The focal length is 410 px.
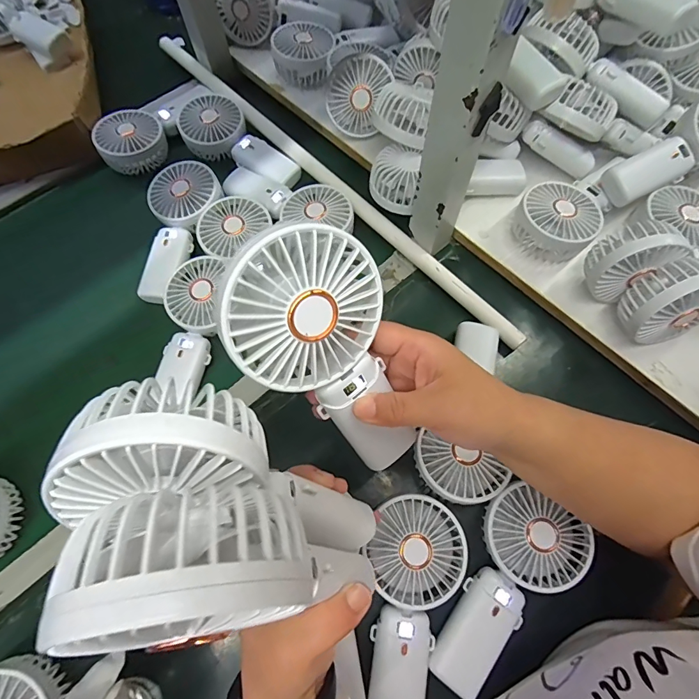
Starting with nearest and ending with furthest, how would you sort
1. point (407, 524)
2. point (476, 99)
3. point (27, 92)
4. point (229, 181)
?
point (476, 99) < point (407, 524) < point (229, 181) < point (27, 92)

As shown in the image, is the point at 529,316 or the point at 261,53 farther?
the point at 261,53

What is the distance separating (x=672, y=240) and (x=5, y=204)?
78.1 cm

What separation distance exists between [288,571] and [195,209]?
462 mm

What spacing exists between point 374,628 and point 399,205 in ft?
1.388

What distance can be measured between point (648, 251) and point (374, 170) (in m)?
0.294

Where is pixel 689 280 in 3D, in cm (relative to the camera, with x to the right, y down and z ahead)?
(30.0, -6.1, 36.0)

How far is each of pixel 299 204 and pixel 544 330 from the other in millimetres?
324

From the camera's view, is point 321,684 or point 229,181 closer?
point 321,684

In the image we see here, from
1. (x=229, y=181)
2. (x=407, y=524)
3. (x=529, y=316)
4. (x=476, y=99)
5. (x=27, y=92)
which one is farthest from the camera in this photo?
(x=27, y=92)

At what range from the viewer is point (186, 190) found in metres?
0.496

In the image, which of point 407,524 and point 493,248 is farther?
point 493,248

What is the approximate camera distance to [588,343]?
44.7 centimetres

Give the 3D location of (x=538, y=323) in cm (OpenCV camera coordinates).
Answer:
(21.8, -3.0, 46.8)

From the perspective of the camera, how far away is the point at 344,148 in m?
0.554

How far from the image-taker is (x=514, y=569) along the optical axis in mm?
363

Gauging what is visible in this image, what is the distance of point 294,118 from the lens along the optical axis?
22.43 inches

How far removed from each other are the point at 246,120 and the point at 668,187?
1.724 ft

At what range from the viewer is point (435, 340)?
0.845ft

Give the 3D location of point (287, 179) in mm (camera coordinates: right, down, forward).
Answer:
(-80, -222, 531)

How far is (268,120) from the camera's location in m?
0.555

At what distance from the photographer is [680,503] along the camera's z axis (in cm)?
27.9

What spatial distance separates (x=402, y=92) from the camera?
1.457 feet
